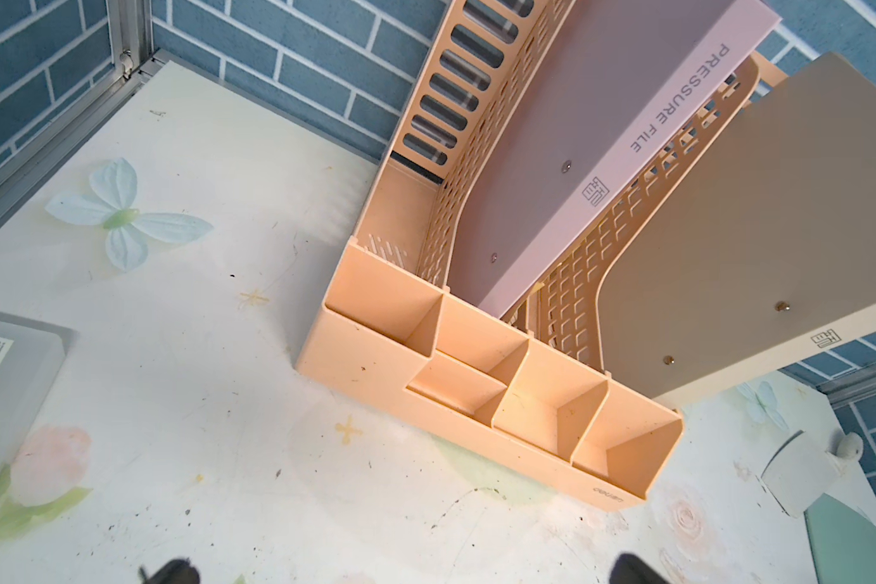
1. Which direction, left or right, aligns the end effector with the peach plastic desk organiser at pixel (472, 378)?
Right
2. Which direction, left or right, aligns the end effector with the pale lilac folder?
Right
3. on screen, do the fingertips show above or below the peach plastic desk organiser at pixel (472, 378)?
Below
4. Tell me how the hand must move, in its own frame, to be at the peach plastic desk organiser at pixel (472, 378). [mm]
57 mm right, then 107 mm down, then 227 mm forward
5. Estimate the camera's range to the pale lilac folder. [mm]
Roughly 228 mm
